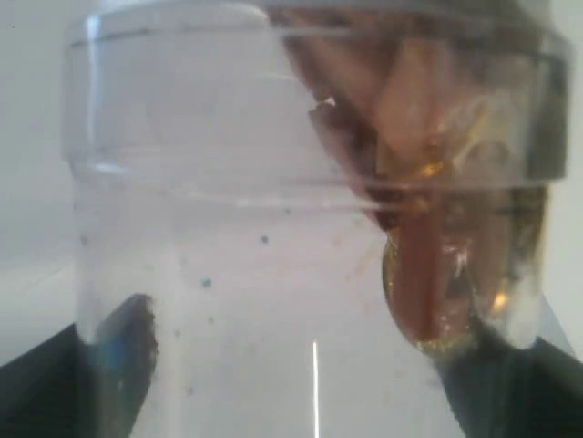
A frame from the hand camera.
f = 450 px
From where the picture was taken, the point at (52, 141) is about 39.2 cm away.
Along the camera's viewing axis, the point at (24, 289) is 38.2 cm out.
The distance between the lens and the point at (46, 104) is 39.2 cm.
The point at (27, 144) has a depth from the camera of 39.2 cm.
The point at (46, 104) lies at a distance from the point at (24, 289) of about 15.9 cm.
The depth of the point at (15, 174) is 39.1 cm.
Taking depth into account, the point at (27, 144) and the point at (14, 219) are 6.5 cm apart.
A string stretched from the point at (52, 141) to the point at (55, 177) would measure 3.1 cm.
